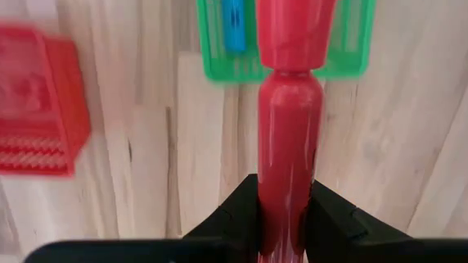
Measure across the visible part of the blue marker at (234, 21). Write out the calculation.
Physical size ~ 1.6 cm
Edge pixels: (224, 22), (244, 21)
Size in the image = sqrt((244 - 224)**2 + (22 - 21)**2) = 20 px
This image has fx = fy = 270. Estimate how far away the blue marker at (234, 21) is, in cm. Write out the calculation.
Distance from the camera = focal length * physical size / size in the image = 270 * 1.6 / 20 = 21.6 cm
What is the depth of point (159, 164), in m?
0.27
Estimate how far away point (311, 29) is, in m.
0.06
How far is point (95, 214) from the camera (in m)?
0.29
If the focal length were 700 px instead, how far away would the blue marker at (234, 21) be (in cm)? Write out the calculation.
Distance from the camera = focal length * physical size / size in the image = 700 * 1.6 / 20 = 56.0 cm
